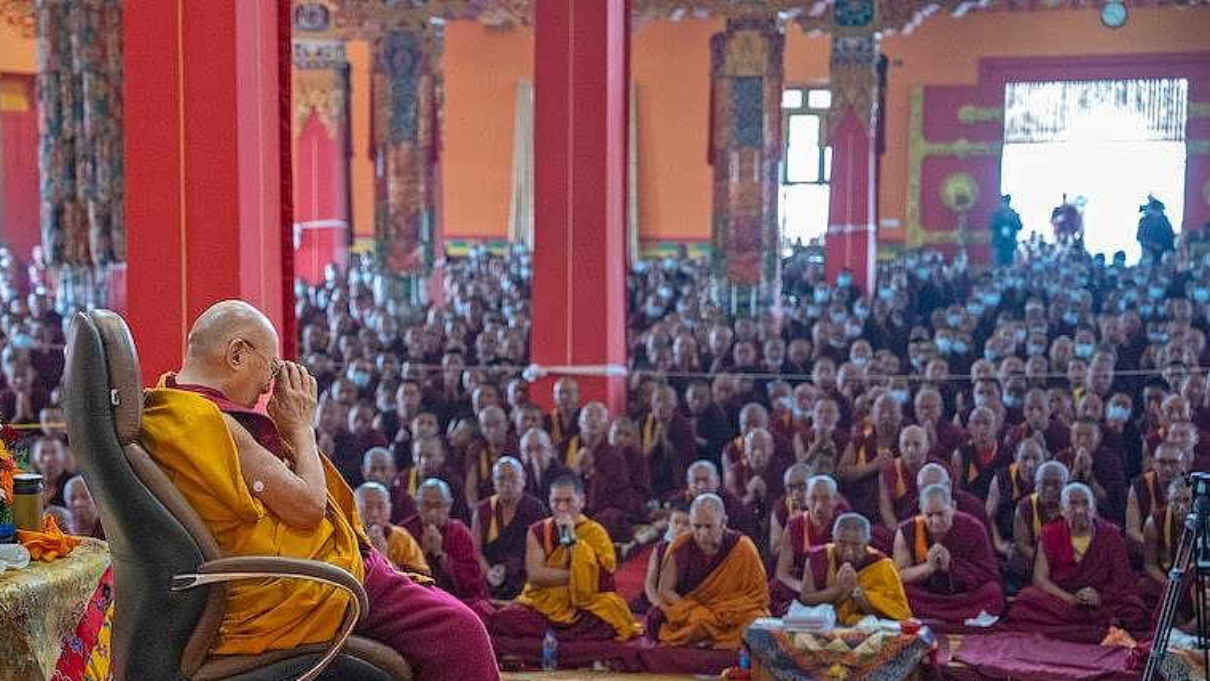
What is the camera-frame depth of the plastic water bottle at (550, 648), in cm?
782.8
